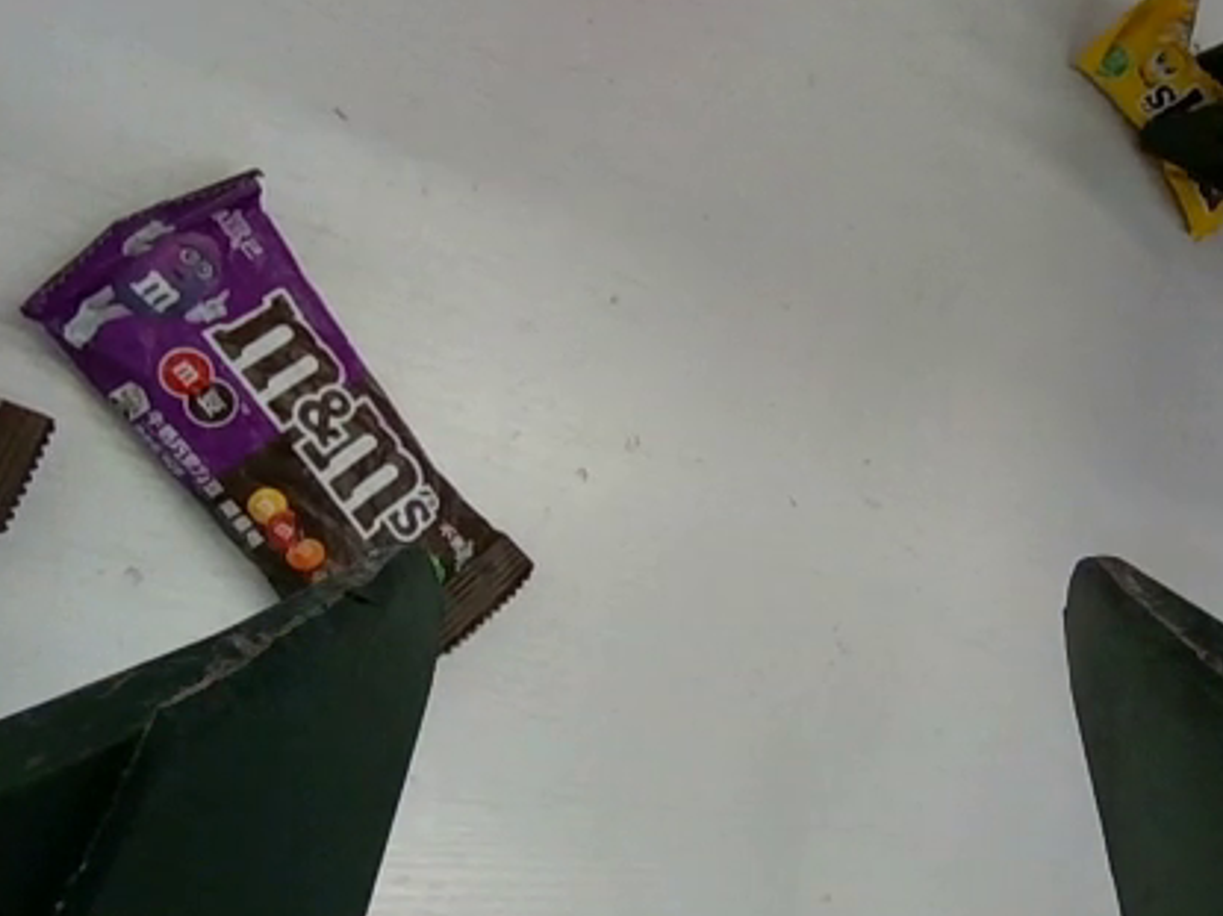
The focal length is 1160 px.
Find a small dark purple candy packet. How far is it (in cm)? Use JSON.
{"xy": [193, 319], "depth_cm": 27.5}
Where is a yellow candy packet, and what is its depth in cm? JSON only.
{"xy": [1141, 60], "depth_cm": 49.0}
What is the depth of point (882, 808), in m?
0.423
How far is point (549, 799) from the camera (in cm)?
34.3
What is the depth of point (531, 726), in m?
0.341
